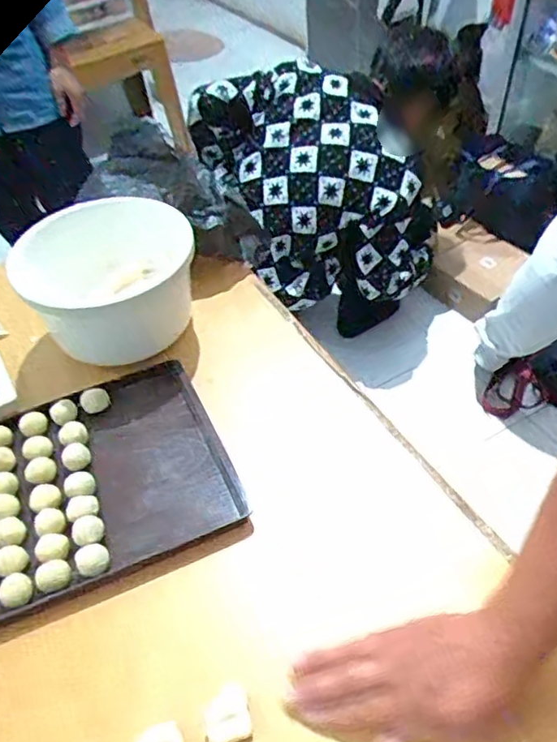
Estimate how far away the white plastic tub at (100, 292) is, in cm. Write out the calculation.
Endpoints: (6, 277), (190, 277)
Physical size: about 22.3 cm
Apparent size = 190 - 6 = 184 px
Focal length: about 620 px
Depth = focal length * physical size / apparent size = 620 * 22.3 / 184 = 75.1 cm
